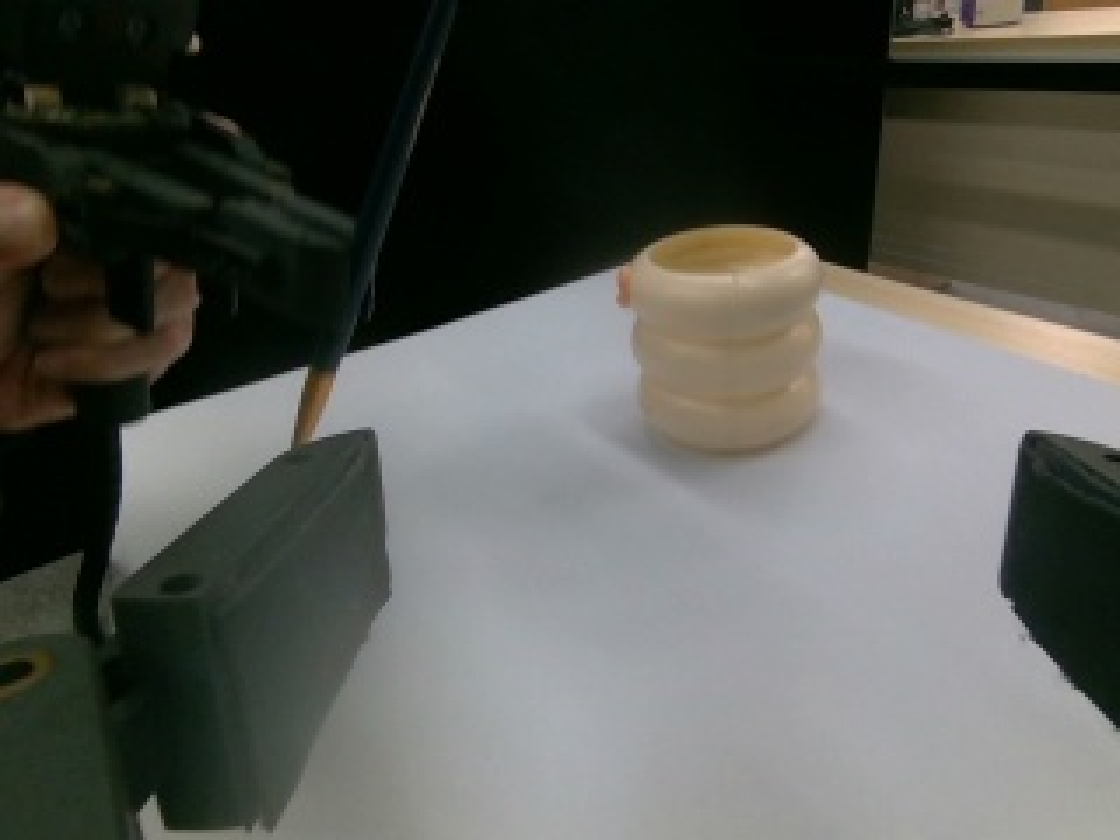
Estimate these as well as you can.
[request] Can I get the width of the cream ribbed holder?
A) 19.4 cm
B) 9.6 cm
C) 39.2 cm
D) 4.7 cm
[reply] B)
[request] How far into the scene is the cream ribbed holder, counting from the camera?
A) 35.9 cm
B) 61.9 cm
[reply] A)
